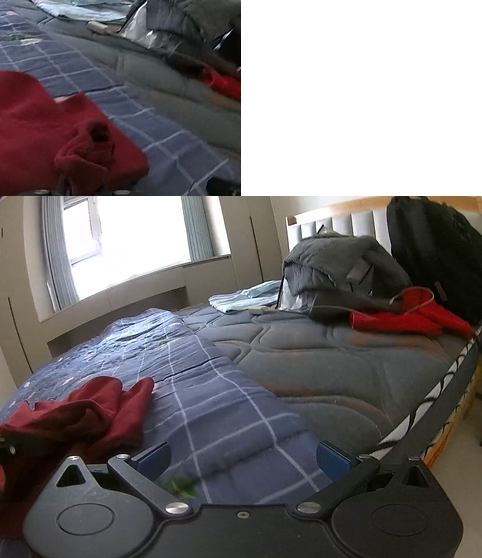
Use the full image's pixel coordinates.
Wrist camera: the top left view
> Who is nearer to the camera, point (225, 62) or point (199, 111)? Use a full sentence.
The nearer to the camera, of point (225, 62) and point (199, 111), is point (199, 111).
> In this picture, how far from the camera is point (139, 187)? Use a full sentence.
From the look of it, point (139, 187) is 24.0 cm from the camera.
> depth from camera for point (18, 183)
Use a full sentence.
Relative to the camera, point (18, 183) sits at a depth of 16.2 cm.
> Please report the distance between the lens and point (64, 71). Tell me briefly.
The z-distance from the camera to point (64, 71) is 44.8 cm.
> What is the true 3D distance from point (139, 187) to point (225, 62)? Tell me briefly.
As the crow flies, point (139, 187) to point (225, 62) is 64.0 cm.
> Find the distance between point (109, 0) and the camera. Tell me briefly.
Point (109, 0) lies at roughly 124.6 cm from the camera.
